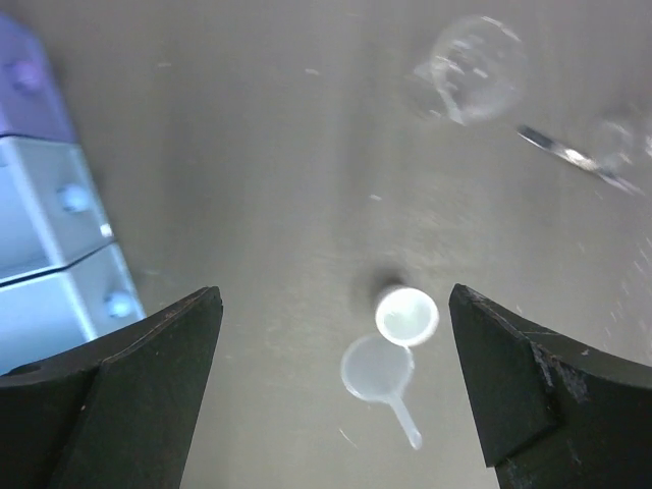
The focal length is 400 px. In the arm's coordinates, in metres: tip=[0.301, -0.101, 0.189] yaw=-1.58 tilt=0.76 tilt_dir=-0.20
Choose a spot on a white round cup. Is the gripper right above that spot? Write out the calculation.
White round cup: at (405, 311)
Spot straight below the gripper: (299, 242)
Error right in the image ≈ 0.079 m
Error up in the image ≈ -0.053 m
Image right, in the arm's axes = (cos(yaw), sin(yaw)) = (cos(-1.58), sin(-1.58)) = (-0.009, -1.000)
Image up, in the arm's axes = (-sin(yaw), cos(yaw)) = (1.000, -0.009)
Move = error right × image right + error up × image up = 0.079 × (-0.009, -1.000) + (-0.053) × (1.000, -0.009) = (-0.054, -0.079) m
Target = tip + move = (0.301, -0.101) + (-0.054, -0.079) = (0.247, -0.180) m
Distance to move = √((-0.054)² + (-0.079)²) = 0.096 m
Lined up (within 0.02 m)? 0.096 ≥ 0.02, so no
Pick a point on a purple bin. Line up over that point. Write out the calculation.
Purple bin: at (33, 107)
Spot straight below the gripper: (299, 242)
Error right in the image ≈ -0.163 m
Error up in the image ≈ 0.092 m
Image right, in the arm's axes = (cos(yaw), sin(yaw)) = (cos(-1.58), sin(-1.58)) = (-0.009, -1.000)
Image up, in the arm's axes = (-sin(yaw), cos(yaw)) = (1.000, -0.009)
Move = error right × image right + error up × image up = -0.163 × (-0.009, -1.000) + 0.092 × (1.000, -0.009) = (0.093, 0.162) m
Target = tip + move = (0.301, -0.101) + (0.093, 0.162) = (0.394, 0.061) m
Distance to move = √(0.093² + 0.162²) = 0.187 m
Lined up before the move (within 0.02 m)? 0.187 ≥ 0.02, so no
